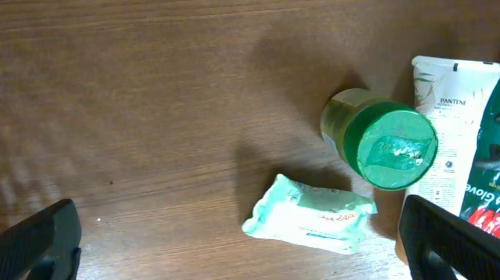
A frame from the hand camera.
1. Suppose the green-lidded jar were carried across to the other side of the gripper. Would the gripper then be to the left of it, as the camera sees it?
no
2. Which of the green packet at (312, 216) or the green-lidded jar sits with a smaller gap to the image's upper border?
the green-lidded jar
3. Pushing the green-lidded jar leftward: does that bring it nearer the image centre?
yes
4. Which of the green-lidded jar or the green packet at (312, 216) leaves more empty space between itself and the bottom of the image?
the green-lidded jar
